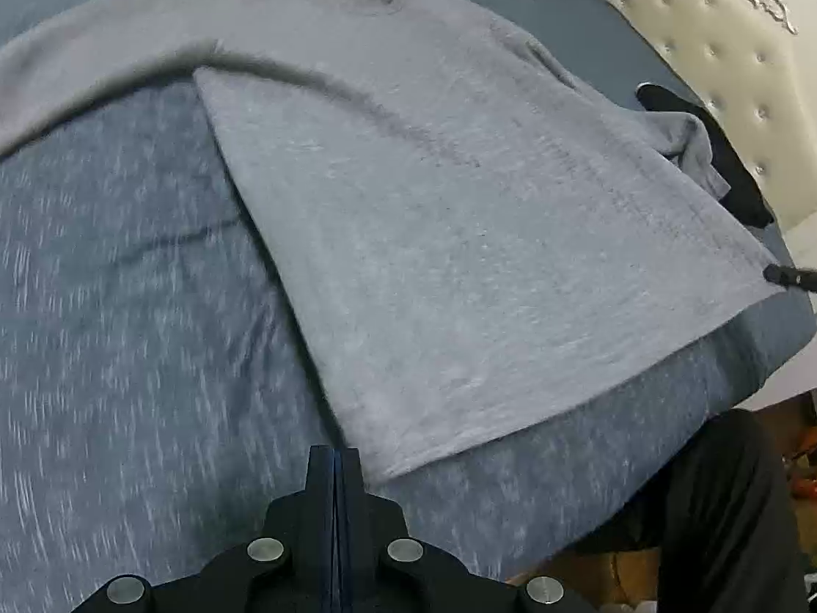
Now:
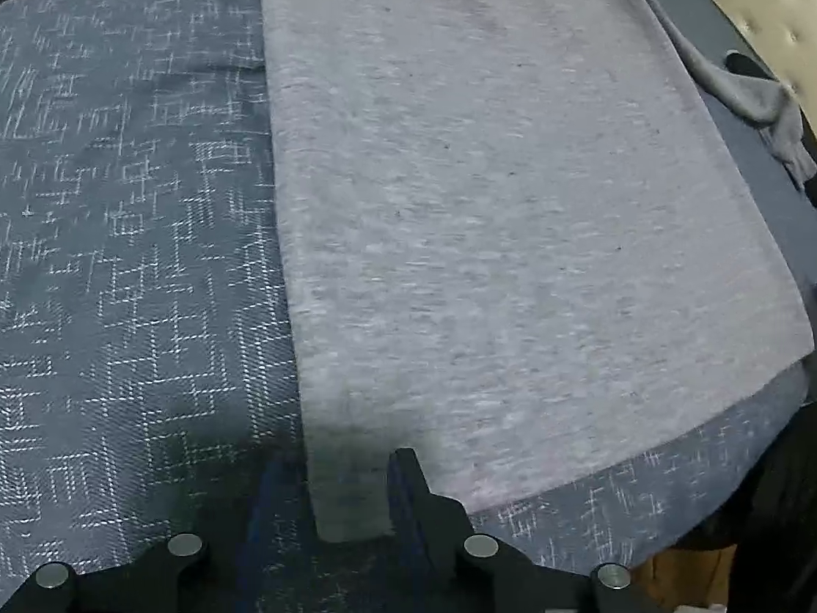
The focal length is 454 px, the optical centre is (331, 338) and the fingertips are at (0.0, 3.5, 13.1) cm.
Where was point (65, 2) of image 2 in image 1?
[37, 176]
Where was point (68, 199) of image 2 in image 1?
[73, 364]
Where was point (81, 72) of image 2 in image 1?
[63, 251]
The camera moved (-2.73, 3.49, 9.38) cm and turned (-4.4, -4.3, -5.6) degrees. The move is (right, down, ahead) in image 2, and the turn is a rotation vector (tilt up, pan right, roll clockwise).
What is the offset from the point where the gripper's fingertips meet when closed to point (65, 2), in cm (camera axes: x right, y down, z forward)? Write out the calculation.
Match in image 1: (37, 176)
Lens distortion: too large to triangulate
Depth ≈ 16.7 cm
Right of the camera ≈ -14.8 cm
Down from the camera ≈ -18.7 cm
From the fingertips = (right, down, depth) - fingertips = (-14.8, -18.7, 16.7) - (0.0, 3.5, 13.1) = (-14.8, -22.2, 3.6) cm
Would the fingertips close on that exact spot? no
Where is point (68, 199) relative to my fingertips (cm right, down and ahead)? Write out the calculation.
Match in image 1: (73, 364)
Lens distortion: too large to triangulate
Depth ≈ 14.6 cm
Right of the camera ≈ -10.0 cm
Down from the camera ≈ -5.3 cm
From the fingertips = (right, down, depth) - fingertips = (-10.0, -5.3, 14.6) - (0.0, 3.5, 13.1) = (-10.0, -8.8, 1.5) cm
Would the fingertips close on that exact spot? no
